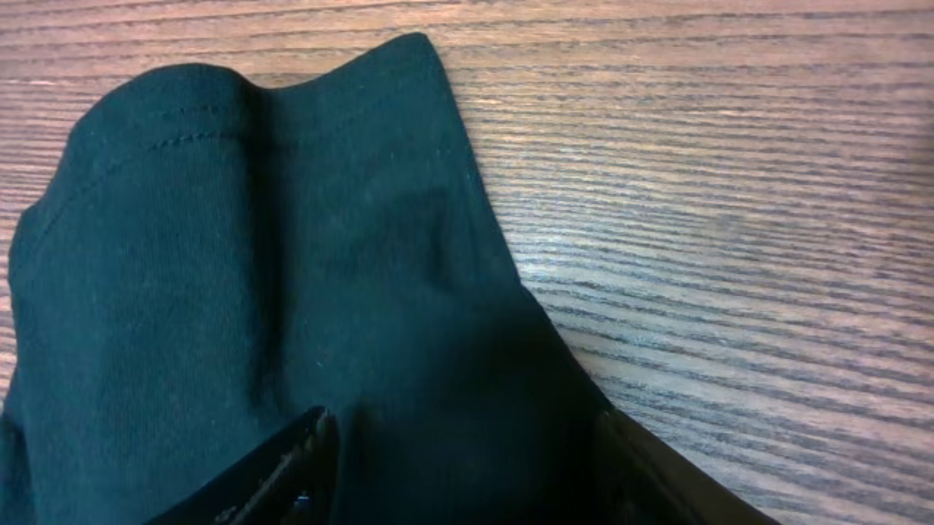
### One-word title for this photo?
Fabric

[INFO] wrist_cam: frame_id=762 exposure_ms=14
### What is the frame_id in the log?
Frame 762

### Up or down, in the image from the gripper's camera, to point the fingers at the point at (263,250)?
up

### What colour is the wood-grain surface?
The wood-grain surface is brown.

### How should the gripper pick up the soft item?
Pinch a raised fold gently and lift it slowly.

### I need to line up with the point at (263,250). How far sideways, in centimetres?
left: 4.8

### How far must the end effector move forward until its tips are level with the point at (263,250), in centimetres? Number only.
3.3

